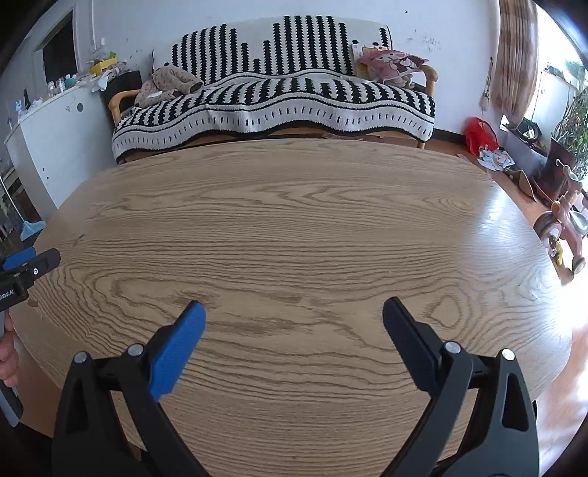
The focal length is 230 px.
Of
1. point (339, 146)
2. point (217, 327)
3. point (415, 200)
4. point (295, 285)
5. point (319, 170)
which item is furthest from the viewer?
point (339, 146)

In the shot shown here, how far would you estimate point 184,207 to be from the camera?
31.4 centimetres

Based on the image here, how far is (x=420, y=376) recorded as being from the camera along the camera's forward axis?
0.211ft

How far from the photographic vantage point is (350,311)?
0.20 m

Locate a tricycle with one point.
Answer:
(562, 224)

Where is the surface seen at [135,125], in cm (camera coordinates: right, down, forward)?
(-79.6, -57.3, 80.2)

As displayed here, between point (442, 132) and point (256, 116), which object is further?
point (442, 132)

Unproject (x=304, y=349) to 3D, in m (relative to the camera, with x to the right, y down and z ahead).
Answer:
(0.008, 0.094, 0.176)

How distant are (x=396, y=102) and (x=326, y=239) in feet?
2.97

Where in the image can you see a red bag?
[480, 133]

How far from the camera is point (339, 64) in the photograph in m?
1.05

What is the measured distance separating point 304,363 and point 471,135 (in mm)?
2311

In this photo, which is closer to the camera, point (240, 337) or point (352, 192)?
point (240, 337)

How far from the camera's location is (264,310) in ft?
0.66

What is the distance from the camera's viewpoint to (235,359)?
17.0 centimetres

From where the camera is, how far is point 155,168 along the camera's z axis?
0.42 m

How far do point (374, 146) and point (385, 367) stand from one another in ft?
1.39

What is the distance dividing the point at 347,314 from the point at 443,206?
0.24 m

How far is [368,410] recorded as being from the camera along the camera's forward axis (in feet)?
0.44
